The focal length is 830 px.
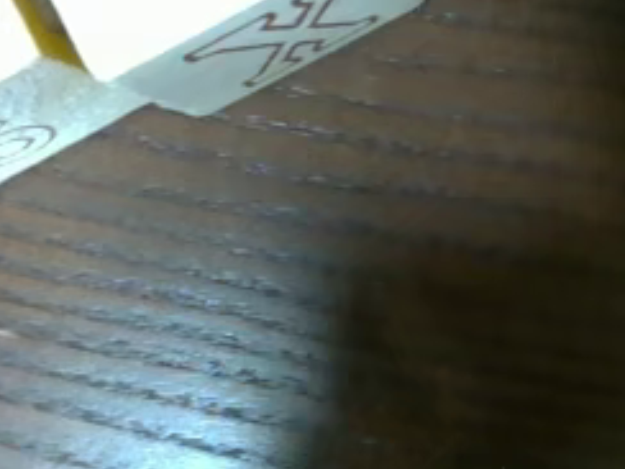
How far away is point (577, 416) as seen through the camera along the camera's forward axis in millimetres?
96

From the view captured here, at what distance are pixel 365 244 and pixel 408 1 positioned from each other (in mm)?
29

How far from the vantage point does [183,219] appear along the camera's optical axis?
4.10 inches

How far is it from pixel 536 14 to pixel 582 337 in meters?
0.04

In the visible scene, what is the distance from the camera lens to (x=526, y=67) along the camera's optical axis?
0.316 feet

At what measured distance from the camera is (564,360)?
9.6cm

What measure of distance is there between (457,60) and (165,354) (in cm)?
5.0

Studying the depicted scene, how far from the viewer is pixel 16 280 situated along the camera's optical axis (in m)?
0.11

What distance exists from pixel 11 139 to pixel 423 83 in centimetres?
4.5

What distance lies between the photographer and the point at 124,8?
0.07 m

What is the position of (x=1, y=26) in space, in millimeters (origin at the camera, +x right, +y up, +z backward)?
(-25, 17, -74)

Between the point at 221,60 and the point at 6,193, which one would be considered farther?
the point at 6,193

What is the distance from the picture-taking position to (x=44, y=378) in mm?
108

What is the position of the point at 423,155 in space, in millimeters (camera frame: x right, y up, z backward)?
(14, 9, -99)

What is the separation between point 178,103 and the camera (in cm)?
9.1

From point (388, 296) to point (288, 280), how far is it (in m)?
0.01

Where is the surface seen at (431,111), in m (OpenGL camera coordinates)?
(0.014, 0.015, -0.098)

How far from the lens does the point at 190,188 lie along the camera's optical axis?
0.10 m
